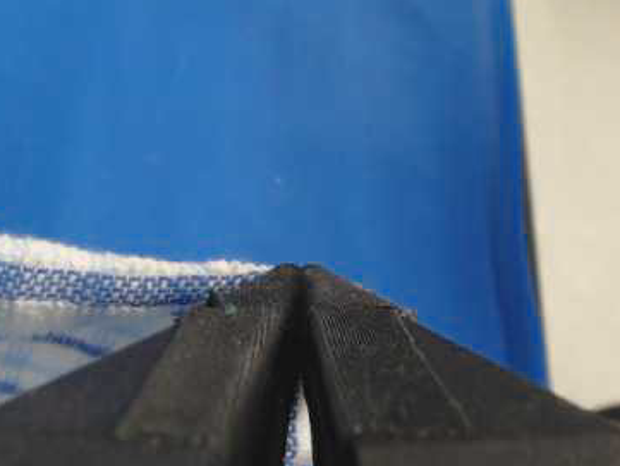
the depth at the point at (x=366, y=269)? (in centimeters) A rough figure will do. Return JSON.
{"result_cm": 39}
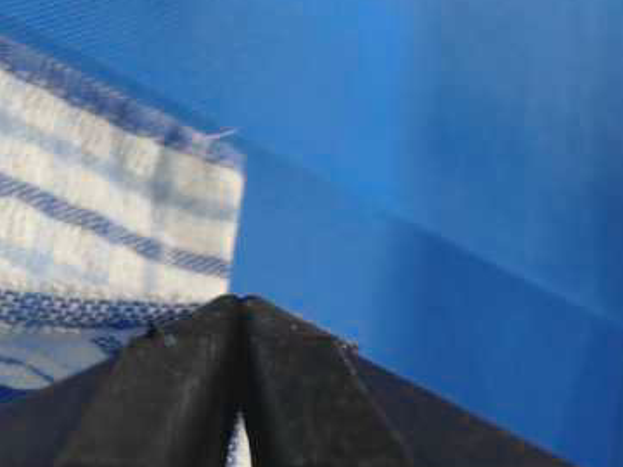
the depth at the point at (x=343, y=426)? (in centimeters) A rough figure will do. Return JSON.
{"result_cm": 10}
